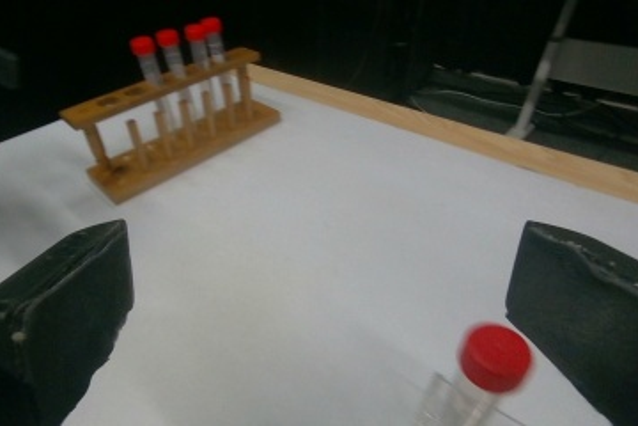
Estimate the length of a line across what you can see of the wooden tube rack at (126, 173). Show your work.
Actual span: about 20.1 cm
Opposite edges: (93, 156), (249, 82)
Apparent span = sqrt((249 - 93)^2 + (156 - 82)^2) = 173 px
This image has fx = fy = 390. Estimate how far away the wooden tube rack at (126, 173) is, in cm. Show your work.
Distance from the camera = focal length * actual span / apparent span = 390 * 20.1 / 173 = 45.3 cm
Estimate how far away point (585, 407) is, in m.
0.230
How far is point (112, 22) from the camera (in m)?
1.014
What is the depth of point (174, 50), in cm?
41.3
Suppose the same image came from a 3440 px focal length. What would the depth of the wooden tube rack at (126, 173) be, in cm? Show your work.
Distance from the camera = focal length * actual span / apparent span = 3440 * 20.1 / 173 = 399.7 cm
